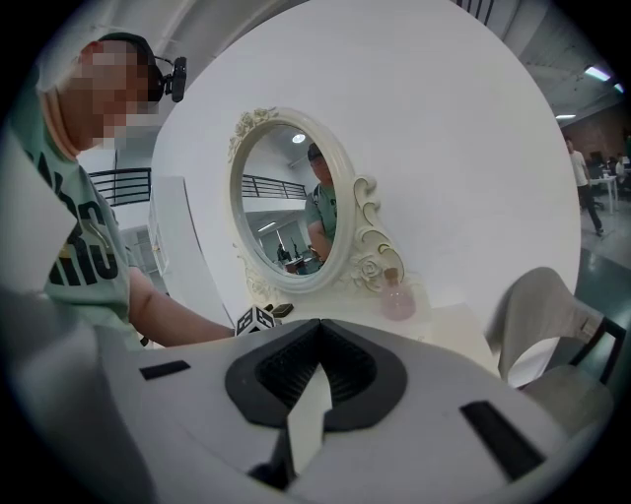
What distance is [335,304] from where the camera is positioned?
460 mm

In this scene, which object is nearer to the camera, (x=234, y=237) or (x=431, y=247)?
(x=431, y=247)

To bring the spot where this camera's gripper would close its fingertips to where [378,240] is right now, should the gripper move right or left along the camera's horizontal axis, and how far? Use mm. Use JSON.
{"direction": "right", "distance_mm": 160}

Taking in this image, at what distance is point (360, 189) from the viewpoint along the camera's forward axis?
345 mm

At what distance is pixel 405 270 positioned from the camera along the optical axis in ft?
1.12

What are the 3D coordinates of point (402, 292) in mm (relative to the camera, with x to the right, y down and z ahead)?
(180, 96, 283)

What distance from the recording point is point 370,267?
0.37m

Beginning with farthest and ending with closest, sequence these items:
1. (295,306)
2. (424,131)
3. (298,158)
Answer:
(295,306) → (298,158) → (424,131)

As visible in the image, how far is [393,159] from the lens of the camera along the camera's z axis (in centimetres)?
30.5

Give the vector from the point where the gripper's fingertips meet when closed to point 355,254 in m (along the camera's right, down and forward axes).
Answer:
(0.110, -0.034, 0.291)

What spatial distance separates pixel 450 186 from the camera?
10.44 inches

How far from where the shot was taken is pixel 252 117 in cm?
40.9

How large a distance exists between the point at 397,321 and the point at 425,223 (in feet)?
0.76

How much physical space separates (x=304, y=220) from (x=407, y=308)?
1.278ft

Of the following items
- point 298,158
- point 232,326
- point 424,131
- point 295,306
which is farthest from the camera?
point 232,326

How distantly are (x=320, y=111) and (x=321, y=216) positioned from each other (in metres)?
0.32

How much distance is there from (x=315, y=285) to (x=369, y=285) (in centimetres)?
17.1

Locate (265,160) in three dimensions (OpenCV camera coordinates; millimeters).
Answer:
(-200, -335, 509)

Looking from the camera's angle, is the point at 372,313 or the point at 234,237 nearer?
the point at 372,313

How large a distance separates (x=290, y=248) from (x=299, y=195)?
0.642 ft

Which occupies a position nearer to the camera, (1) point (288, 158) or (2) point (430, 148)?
(2) point (430, 148)

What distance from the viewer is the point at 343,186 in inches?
14.06

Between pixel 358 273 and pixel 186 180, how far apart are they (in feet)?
4.58

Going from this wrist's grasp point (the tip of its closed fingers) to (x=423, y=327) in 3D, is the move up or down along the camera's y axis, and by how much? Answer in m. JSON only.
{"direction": "down", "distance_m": 0.107}

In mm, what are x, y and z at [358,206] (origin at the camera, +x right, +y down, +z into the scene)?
(102, -104, 359)

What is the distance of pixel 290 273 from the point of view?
567 millimetres

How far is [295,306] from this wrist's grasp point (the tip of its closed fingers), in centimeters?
48.6
